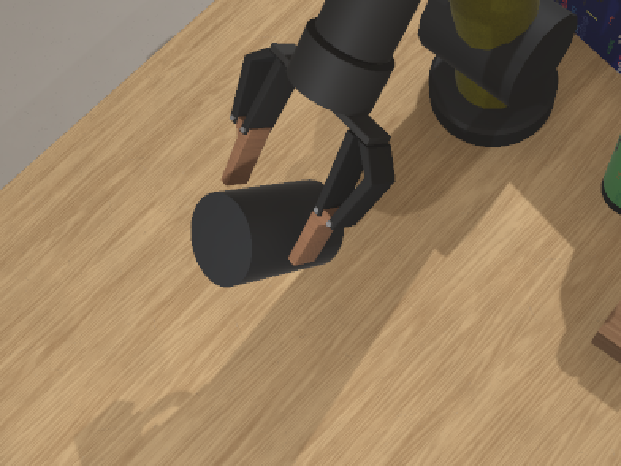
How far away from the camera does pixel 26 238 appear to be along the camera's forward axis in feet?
2.951

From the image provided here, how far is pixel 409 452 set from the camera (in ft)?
2.482

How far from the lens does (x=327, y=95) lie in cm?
55.7

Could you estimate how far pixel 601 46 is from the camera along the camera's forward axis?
33.72 inches

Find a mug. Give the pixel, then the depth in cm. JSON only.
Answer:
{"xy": [255, 232], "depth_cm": 60.4}

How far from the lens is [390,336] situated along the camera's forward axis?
2.618ft

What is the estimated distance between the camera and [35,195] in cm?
91.7

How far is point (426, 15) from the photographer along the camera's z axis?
75.6 centimetres

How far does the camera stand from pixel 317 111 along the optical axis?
0.900 metres
